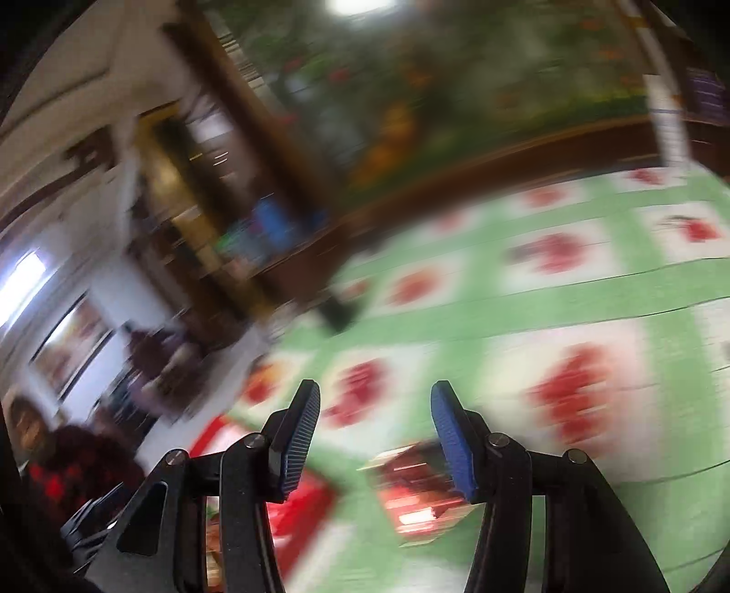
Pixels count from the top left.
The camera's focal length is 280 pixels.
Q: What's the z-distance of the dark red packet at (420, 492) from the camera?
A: Approximately 15.2 cm.
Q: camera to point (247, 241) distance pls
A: Approximately 168.2 cm.
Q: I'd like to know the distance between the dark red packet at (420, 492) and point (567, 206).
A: Approximately 42.1 cm.
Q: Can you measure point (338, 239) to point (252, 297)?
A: Approximately 105.9 cm.
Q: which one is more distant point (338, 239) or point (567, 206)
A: Point (338, 239).
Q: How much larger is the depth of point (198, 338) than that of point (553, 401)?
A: Approximately 347.0 cm.
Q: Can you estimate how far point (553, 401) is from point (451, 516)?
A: Approximately 10.4 cm.
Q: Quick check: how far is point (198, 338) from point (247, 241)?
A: Approximately 276.9 cm.
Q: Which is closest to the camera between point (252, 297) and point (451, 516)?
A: Point (451, 516).
